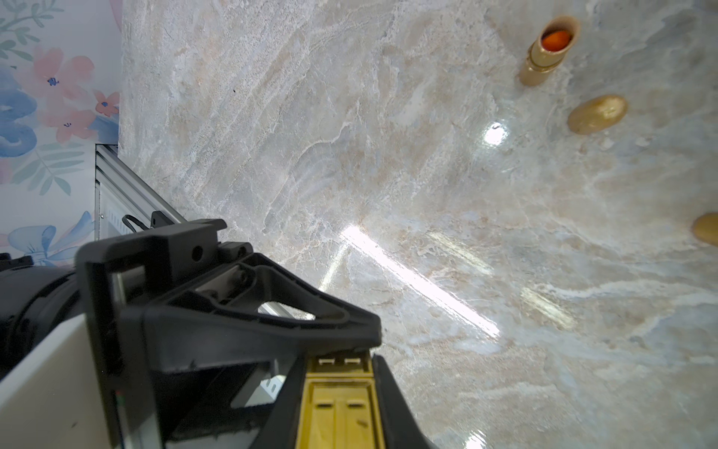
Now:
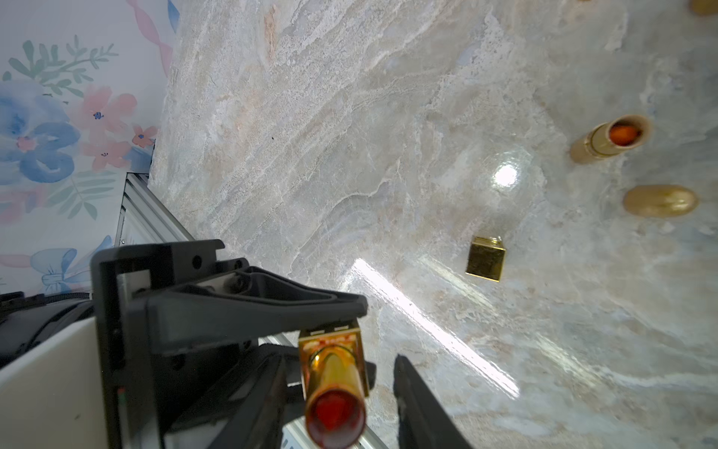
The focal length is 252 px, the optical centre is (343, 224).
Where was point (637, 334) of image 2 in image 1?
[576, 250]
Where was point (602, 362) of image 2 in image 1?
[546, 280]
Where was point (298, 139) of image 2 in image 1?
[259, 89]
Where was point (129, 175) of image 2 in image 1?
[98, 147]
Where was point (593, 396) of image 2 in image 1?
[538, 312]
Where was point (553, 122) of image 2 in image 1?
[503, 44]
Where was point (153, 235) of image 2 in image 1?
[131, 207]
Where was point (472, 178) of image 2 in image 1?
[428, 113]
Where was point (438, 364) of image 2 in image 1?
[404, 300]
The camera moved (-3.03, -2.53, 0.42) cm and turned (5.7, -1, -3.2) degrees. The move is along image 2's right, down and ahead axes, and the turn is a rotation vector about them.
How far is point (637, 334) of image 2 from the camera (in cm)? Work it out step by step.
Same point in image 1: (576, 250)
Lens distortion: small, but non-square pixels can throw off triangulation
Estimated depth ≈ 17.3 cm
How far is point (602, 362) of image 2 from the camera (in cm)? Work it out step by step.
Same point in image 1: (546, 280)
Lens distortion: small, but non-square pixels can throw off triangulation
Estimated depth ≈ 18.2 cm
